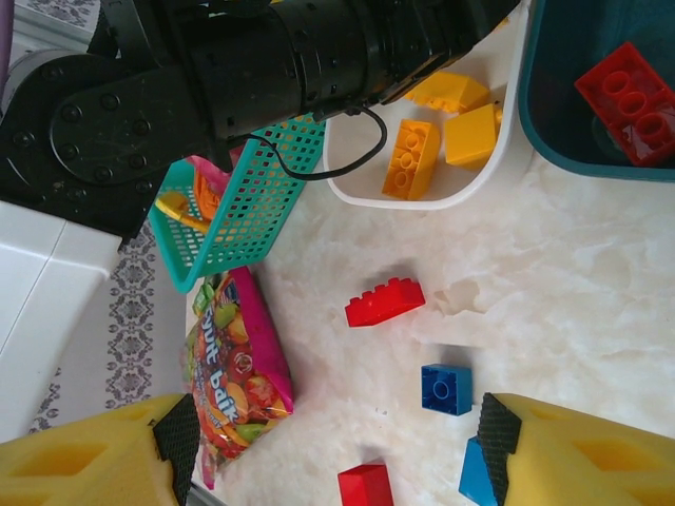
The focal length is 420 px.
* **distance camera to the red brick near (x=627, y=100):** 227 mm
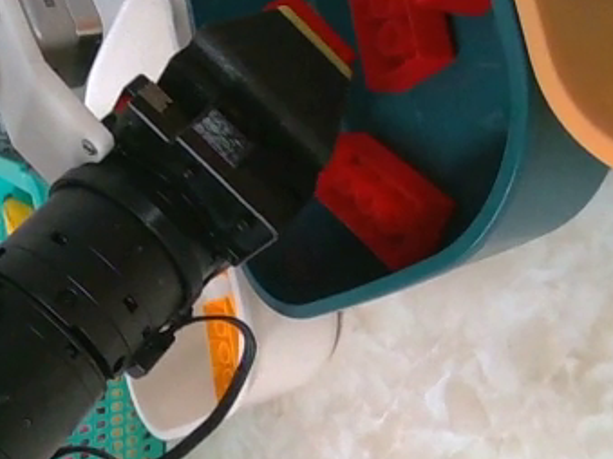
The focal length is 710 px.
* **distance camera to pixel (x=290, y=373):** 346 mm
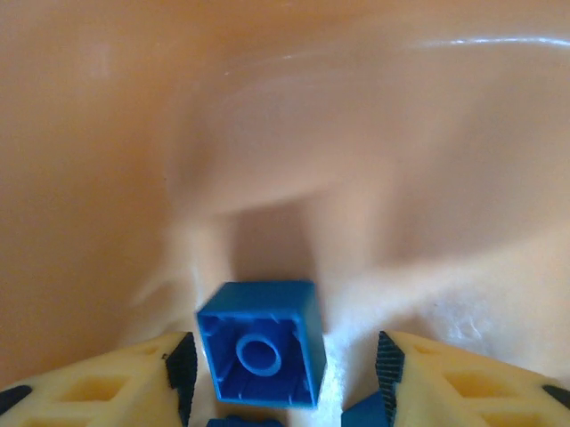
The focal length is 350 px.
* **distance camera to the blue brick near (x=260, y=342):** 107 mm
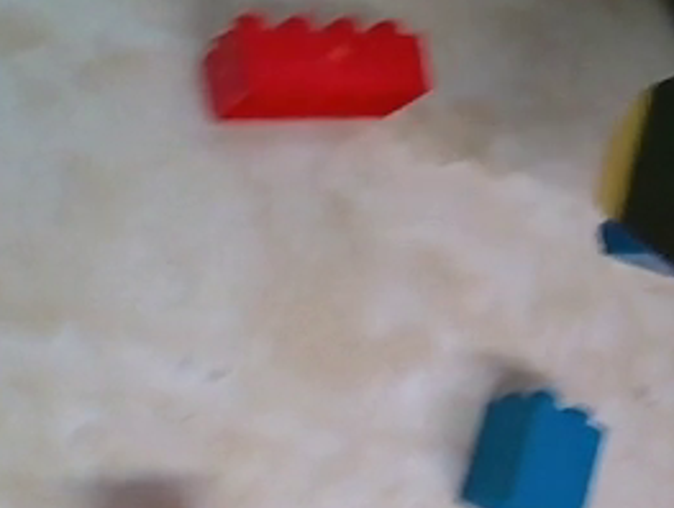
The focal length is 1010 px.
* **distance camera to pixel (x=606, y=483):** 373 mm
